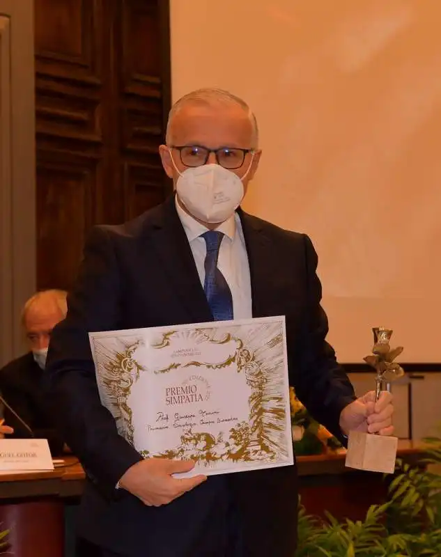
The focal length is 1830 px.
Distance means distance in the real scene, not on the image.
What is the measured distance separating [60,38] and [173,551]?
285 inches

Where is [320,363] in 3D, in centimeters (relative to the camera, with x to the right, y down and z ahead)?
(20, 17, 366)

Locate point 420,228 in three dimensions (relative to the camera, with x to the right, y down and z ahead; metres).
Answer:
(1.15, -0.29, 10.54)

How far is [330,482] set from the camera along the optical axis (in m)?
6.93

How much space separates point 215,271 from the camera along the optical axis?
3.41 metres

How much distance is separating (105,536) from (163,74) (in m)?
6.56

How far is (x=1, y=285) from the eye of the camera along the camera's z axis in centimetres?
946

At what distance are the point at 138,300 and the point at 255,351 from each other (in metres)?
0.23

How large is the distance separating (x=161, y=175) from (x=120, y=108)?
490mm

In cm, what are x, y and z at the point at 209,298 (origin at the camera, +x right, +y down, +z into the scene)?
(-2, 4, 336)

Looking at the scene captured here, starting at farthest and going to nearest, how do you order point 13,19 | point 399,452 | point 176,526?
point 13,19
point 399,452
point 176,526

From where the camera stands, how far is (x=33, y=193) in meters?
9.60

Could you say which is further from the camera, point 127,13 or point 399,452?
point 127,13

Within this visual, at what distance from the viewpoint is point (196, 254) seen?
3.48 meters

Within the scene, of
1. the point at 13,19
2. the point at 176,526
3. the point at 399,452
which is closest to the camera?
the point at 176,526

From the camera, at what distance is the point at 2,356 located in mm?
9492

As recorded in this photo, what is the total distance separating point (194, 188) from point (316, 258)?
481 millimetres

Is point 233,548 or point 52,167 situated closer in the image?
point 233,548

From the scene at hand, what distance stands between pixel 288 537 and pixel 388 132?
286 inches

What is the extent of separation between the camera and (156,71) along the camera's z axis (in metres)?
10.7

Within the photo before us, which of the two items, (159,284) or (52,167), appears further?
(52,167)

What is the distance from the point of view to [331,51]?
1029cm

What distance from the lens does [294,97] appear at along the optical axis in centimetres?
1010
